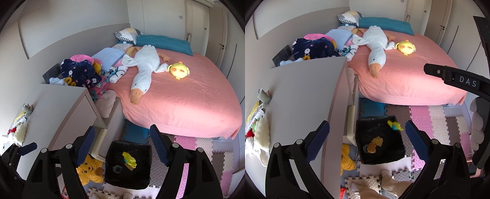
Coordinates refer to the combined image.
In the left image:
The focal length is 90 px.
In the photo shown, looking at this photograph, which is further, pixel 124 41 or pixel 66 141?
pixel 124 41

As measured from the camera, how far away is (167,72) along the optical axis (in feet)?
2.75

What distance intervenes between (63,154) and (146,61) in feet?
2.87

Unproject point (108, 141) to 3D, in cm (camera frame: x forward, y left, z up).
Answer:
(62.6, 10.3, -27.5)

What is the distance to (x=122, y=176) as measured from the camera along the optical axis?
638 mm

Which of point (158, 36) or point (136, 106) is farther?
point (158, 36)

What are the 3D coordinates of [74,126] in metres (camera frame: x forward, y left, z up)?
(0.306, 0.174, -0.086)

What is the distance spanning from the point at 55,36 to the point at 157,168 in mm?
1438

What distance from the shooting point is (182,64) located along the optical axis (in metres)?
0.71

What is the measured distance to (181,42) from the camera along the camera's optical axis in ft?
4.00

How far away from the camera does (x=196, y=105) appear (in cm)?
56.0

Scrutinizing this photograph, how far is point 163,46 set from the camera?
4.286 ft

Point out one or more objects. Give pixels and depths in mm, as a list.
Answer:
- white goose plush (143, 68): 733 mm
- yellow star plush (88, 170): 646 mm
- pink bed (183, 98): 611 mm

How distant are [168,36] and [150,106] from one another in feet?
8.12

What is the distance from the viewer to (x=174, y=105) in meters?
0.62

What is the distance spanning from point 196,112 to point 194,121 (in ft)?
0.33

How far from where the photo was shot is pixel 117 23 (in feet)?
4.34

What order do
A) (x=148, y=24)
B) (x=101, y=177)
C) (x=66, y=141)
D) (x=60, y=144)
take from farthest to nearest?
(x=148, y=24) > (x=101, y=177) > (x=66, y=141) > (x=60, y=144)
